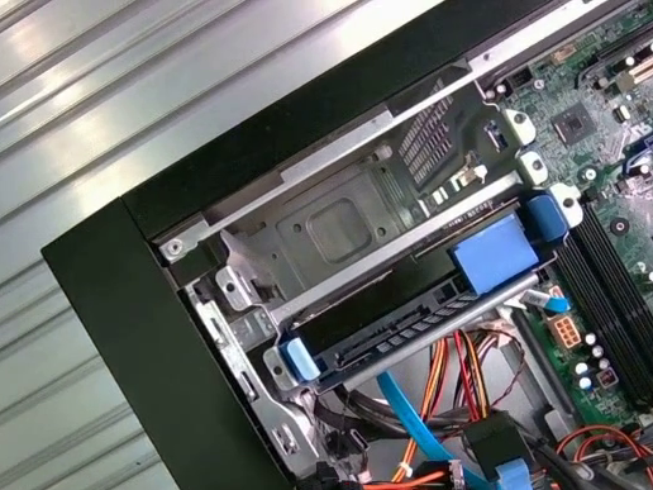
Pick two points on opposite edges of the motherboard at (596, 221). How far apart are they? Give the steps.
True span ≈ 25.9 cm
Opposite edges: (596, 27), (596, 422)
Apparent span = 422 − 27 = 395 px
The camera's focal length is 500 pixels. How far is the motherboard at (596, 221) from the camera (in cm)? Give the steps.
Depth = focal length × true span / apparent span = 500 × 25.9 / 395 = 32.8 cm
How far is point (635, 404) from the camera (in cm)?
32.4
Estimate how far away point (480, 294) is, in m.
0.190
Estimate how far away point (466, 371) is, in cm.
27.7
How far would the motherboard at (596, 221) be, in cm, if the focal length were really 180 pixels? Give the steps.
Depth = focal length × true span / apparent span = 180 × 25.9 / 395 = 11.8 cm
